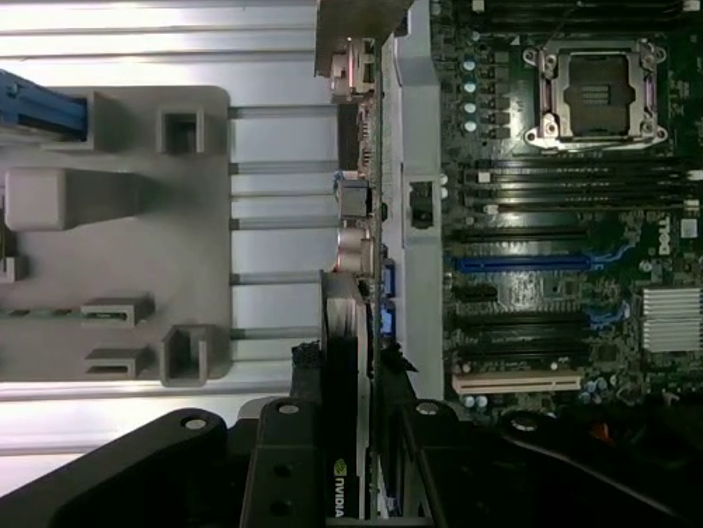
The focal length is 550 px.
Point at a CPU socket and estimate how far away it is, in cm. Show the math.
Location: (597, 84)
Opposite edges: (539, 94), (655, 94)
Span in the image = 655 - 539 = 116 px
True span ≈ 8.3 cm
Distance from the camera = focal length * true span / span in the image = 550 * 8.3 / 116 = 39.4 cm
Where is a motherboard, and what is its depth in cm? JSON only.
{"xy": [606, 191], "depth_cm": 38.5}
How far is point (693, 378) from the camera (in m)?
0.392
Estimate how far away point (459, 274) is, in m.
0.384
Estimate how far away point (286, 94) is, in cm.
39.7
